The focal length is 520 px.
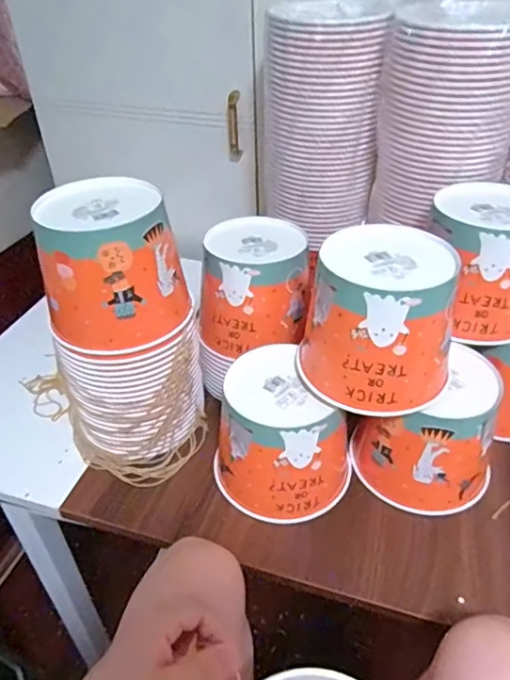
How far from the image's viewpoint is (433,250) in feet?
1.717

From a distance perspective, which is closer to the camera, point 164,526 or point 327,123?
point 164,526

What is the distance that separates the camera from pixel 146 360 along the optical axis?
22.73 inches

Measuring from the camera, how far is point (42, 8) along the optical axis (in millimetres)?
1044

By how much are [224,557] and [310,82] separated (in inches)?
22.65

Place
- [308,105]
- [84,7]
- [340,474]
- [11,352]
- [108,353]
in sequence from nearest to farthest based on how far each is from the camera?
[108,353]
[340,474]
[308,105]
[11,352]
[84,7]

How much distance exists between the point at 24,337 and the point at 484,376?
0.731m

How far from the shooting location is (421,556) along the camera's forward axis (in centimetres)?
54.9

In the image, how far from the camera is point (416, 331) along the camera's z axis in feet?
1.560

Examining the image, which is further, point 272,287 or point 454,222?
point 272,287

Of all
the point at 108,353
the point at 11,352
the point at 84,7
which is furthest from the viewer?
the point at 84,7

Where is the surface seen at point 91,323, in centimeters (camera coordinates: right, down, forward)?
(-16.8, -1.7, 54.0)

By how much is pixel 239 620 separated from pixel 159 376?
0.261 metres

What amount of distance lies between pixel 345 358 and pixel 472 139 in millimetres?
349

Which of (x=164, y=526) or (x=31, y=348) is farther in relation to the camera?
(x=31, y=348)

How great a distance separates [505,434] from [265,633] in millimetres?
375

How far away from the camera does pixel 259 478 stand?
1.827 feet

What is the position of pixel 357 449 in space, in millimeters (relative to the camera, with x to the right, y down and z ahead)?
(122, 131, 627)

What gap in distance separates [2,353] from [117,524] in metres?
0.422

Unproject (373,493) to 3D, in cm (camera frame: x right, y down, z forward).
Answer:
(13.6, 17.6, 60.5)

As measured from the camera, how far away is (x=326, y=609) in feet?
1.705

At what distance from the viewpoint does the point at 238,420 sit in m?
0.536

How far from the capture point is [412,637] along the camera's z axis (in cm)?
49.5
